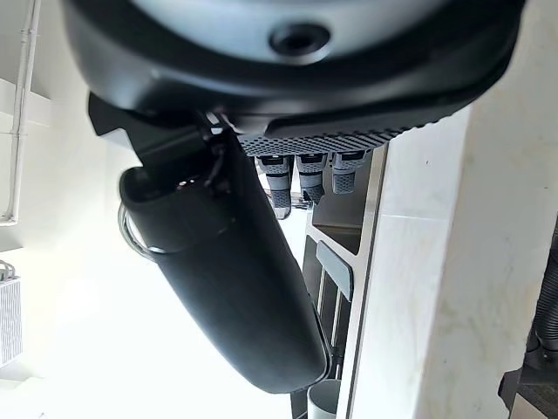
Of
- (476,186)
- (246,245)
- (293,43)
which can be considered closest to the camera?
(293,43)

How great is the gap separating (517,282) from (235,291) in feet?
0.595

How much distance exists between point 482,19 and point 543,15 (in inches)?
6.81

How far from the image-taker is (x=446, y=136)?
0.162 metres

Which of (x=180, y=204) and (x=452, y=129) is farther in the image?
(x=452, y=129)

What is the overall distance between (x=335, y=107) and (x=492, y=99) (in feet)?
0.481

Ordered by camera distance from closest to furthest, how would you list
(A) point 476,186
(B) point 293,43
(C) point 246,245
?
(B) point 293,43
(C) point 246,245
(A) point 476,186

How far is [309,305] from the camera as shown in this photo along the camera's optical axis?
8.1 cm

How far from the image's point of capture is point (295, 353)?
0.079 meters

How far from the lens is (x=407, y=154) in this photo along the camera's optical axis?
0.672ft

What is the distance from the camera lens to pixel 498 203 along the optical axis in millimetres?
153

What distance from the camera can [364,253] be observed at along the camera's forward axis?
254 mm

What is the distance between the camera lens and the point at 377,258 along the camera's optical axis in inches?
9.13

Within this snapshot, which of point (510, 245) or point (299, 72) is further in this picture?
point (510, 245)

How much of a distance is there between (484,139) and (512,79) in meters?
0.036

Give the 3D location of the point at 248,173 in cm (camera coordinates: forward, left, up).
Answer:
(6.6, 0.8, 1.1)

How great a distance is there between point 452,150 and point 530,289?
0.099m

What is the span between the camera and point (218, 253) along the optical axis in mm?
65

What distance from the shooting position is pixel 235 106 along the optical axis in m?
0.054

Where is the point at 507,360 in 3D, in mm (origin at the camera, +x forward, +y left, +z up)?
(163, -143, -89)

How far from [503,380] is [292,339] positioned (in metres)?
0.177

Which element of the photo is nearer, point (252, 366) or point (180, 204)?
point (180, 204)

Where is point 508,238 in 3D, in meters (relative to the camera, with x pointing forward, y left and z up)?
(0.155, -0.135, -0.012)
